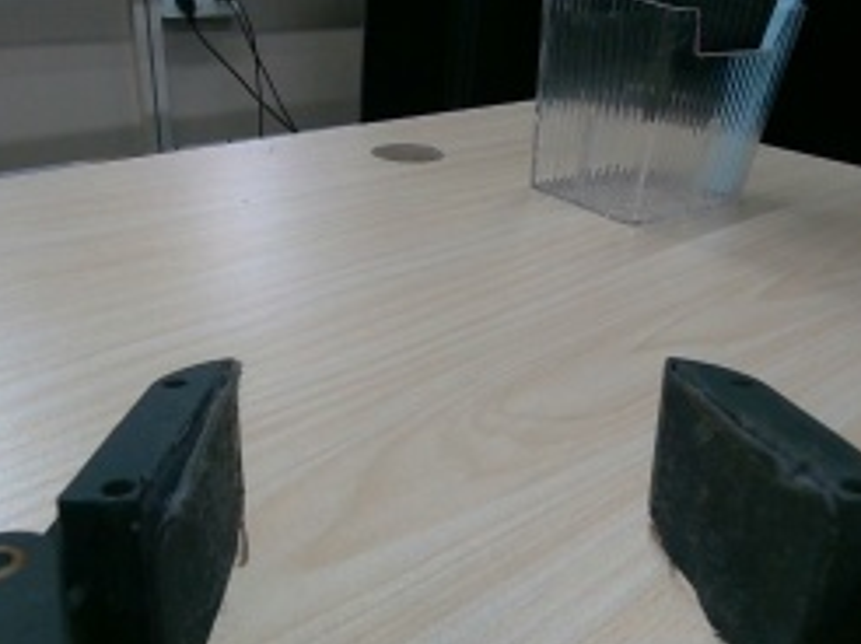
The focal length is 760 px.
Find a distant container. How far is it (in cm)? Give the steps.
Pixel: (652, 96)
Edge pixels: (536, 80), (774, 96)
Size in the image = sqrt((774 - 536)^2 + (96 - 80)^2) = 239 px
Physical size ≈ 12.4 cm
Depth = focal length * physical size / size in the image = 760 * 12.4 / 239 = 39.4 cm
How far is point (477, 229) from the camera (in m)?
0.391
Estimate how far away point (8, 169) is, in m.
1.553
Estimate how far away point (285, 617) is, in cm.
16.7
